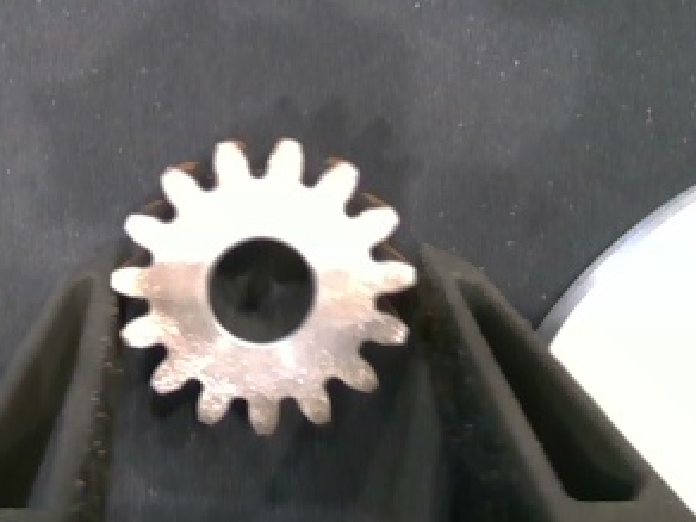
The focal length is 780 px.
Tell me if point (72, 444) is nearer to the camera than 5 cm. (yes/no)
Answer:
no
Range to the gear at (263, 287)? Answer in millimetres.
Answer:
124 mm
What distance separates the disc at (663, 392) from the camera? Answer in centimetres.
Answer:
13.2 cm
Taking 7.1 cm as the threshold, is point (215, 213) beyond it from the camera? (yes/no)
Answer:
yes
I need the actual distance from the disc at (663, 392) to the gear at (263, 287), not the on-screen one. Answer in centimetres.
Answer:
6.5 cm
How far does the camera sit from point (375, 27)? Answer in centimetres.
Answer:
12.4 cm
